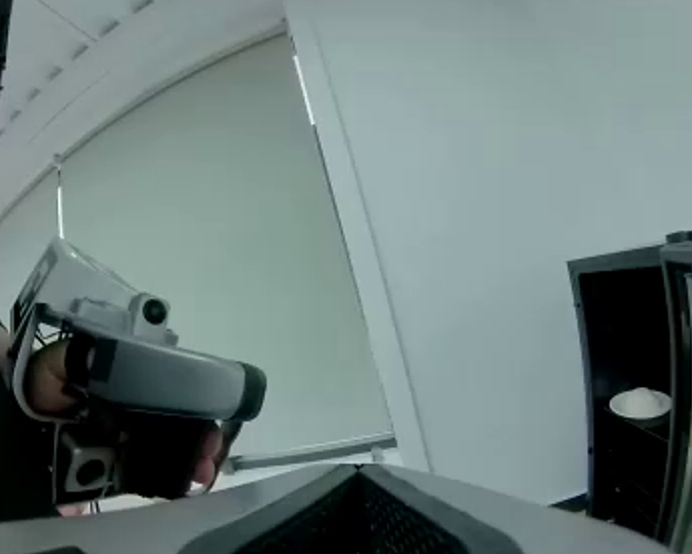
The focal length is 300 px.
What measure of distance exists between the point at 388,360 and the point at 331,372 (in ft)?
0.91

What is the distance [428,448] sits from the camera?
97.2cm

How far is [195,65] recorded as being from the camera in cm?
139.6

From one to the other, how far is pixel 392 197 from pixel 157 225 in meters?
1.12

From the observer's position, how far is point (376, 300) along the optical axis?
1027 millimetres

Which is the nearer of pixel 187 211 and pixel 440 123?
pixel 440 123

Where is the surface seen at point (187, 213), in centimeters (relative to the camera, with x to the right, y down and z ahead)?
(-73.4, -30.7, 133.2)

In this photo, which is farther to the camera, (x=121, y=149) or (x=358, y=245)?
(x=121, y=149)

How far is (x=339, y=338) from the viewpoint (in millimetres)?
1168

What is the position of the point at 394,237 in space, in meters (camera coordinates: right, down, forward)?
(0.164, -0.136, 1.033)

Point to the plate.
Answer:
[636,404]

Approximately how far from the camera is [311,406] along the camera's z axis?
1.19 metres

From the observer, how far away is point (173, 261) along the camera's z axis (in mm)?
1335

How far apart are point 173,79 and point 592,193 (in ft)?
6.67

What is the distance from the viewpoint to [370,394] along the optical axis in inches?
44.90

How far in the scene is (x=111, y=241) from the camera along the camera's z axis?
4.686ft

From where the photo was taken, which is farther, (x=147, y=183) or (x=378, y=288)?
(x=147, y=183)

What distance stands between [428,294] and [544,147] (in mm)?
691
